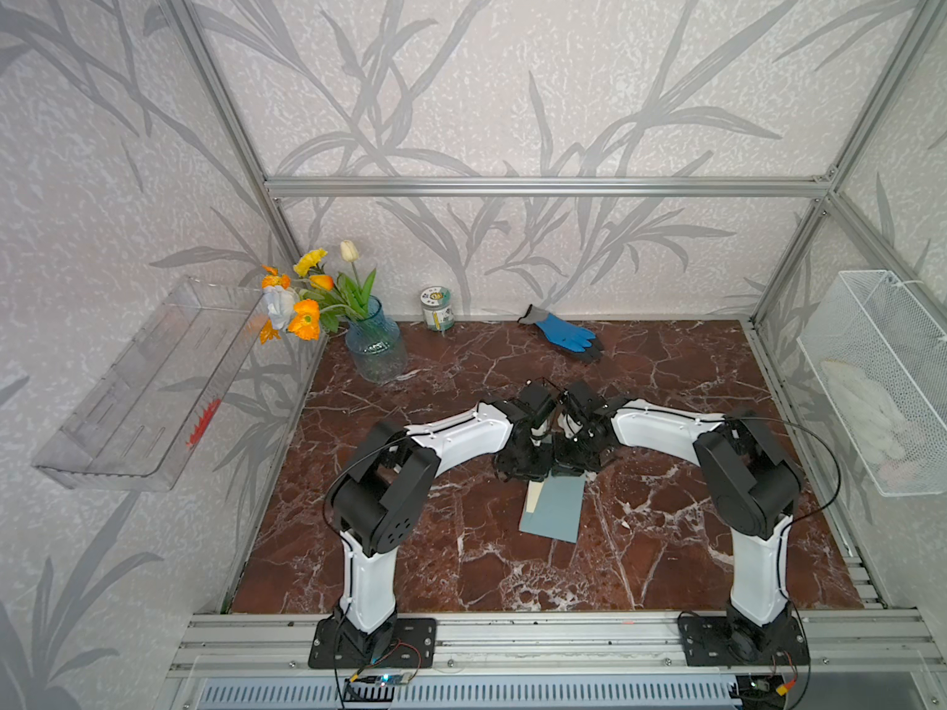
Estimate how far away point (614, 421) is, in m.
0.702
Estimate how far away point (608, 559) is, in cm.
84.0
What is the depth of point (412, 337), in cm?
121.8
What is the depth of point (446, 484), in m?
0.937
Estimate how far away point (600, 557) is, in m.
0.844
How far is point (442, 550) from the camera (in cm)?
85.2
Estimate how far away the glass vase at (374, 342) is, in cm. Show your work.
Edges: (348, 349), (400, 334)
True size ≈ 11.7 cm
Size in pixels = sqrt((400 - 348)^2 + (349 - 334)^2) = 54 px
Focal length ≈ 450 px
Distance = focal length * true size / size in pixels = 450 * 11.7 / 54 = 97.5 cm
